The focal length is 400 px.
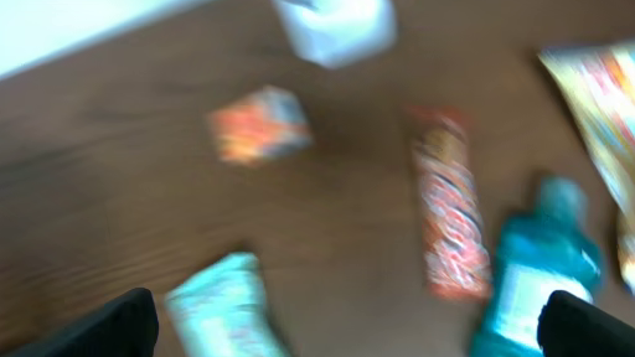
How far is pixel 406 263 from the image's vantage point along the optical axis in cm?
36.1

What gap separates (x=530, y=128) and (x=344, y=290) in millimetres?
236

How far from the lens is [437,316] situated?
1.127ft

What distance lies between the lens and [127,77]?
0.477m

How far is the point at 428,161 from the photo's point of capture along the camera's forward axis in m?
0.363

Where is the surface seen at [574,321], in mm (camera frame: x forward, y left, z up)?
(80, -54, -30)

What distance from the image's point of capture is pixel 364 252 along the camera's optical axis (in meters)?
0.371

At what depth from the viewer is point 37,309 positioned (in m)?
0.412

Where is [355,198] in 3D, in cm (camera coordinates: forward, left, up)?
(38.7, -3.7, -2.0)

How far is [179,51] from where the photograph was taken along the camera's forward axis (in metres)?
0.475

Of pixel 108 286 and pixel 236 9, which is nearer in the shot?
pixel 108 286

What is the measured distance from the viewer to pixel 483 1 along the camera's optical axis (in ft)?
1.394

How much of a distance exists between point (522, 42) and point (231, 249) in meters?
0.363

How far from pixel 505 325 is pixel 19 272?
46.5 cm

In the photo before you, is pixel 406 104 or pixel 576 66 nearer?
pixel 576 66

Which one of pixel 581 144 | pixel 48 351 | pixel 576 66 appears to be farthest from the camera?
pixel 581 144

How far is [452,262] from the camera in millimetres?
339

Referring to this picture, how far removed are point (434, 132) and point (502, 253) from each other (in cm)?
12.3

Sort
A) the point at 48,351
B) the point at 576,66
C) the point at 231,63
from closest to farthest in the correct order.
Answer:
1. the point at 48,351
2. the point at 576,66
3. the point at 231,63

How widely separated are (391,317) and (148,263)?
9.42 inches

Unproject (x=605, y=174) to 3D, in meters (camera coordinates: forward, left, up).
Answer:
(0.340, -0.257, 0.004)

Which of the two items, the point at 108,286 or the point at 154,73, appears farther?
the point at 154,73

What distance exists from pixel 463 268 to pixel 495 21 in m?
0.266
